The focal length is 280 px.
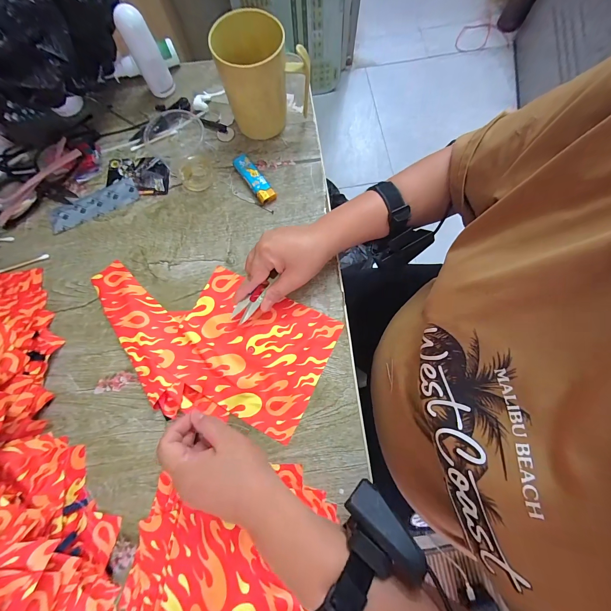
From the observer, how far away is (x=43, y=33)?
0.29 m

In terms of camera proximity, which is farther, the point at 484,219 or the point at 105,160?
the point at 105,160

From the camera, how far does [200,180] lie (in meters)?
0.39

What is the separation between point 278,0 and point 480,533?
1.48m

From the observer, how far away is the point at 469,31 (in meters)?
1.42

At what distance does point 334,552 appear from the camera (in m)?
0.22

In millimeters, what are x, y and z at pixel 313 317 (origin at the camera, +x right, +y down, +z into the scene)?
(10, 15, 351)

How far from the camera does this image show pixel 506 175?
230 mm

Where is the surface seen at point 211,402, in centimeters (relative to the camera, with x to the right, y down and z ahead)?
(-10.9, 11.3, 32.9)

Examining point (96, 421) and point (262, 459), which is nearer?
point (262, 459)

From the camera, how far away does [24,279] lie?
0.36 m

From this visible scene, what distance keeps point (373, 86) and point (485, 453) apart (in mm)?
1585

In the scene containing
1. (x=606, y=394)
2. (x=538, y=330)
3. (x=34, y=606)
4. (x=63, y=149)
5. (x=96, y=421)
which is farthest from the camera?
(x=63, y=149)

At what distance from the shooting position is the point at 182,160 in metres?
0.40

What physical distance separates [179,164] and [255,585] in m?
0.50

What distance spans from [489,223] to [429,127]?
4.555ft

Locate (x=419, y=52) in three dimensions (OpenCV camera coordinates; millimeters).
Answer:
(554, -1234, 1380)

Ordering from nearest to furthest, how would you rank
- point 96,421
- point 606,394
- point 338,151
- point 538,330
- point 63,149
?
point 606,394
point 538,330
point 96,421
point 63,149
point 338,151

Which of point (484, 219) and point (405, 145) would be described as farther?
point (405, 145)

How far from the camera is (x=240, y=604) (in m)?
0.27

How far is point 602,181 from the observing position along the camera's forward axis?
0.17m

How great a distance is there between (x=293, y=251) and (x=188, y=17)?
1.20 meters

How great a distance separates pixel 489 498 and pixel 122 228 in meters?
0.47
